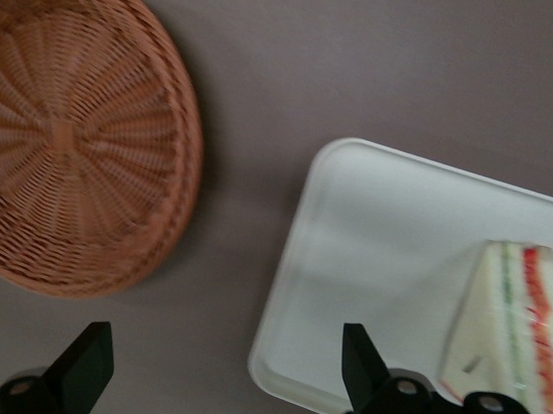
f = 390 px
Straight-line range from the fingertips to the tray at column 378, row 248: 219 mm.
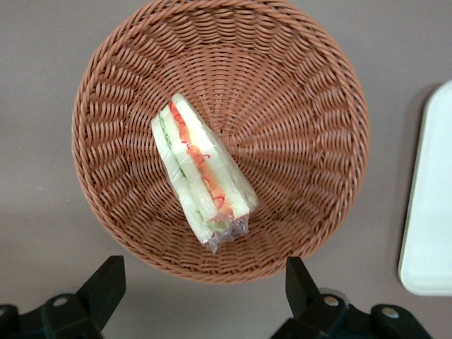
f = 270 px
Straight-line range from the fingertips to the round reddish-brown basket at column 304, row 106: 207 mm.
